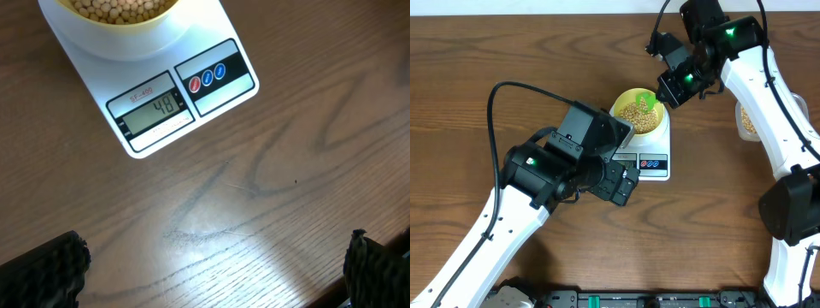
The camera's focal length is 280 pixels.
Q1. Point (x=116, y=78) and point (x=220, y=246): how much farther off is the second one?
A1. Roughly 4.1 centimeters.

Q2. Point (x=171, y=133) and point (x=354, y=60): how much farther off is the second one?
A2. Roughly 4.4 centimeters.

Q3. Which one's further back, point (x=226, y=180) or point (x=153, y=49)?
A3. Probably point (x=226, y=180).

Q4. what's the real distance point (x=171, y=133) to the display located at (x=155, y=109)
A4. About 2.8 centimeters apart.

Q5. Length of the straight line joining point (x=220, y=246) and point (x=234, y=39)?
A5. About 21.8 centimeters.

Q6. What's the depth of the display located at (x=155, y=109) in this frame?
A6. It's roughly 27.2 centimeters from the lens.

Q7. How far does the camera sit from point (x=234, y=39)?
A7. 27.8 centimeters, roughly.

